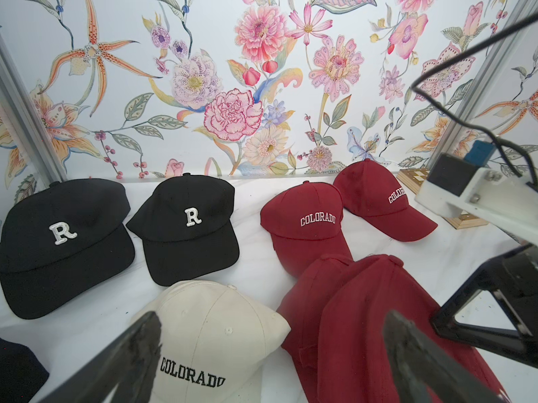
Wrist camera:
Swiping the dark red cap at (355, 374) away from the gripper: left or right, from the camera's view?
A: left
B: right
B
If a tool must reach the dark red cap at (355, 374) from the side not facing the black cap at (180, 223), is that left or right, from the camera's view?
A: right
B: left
A
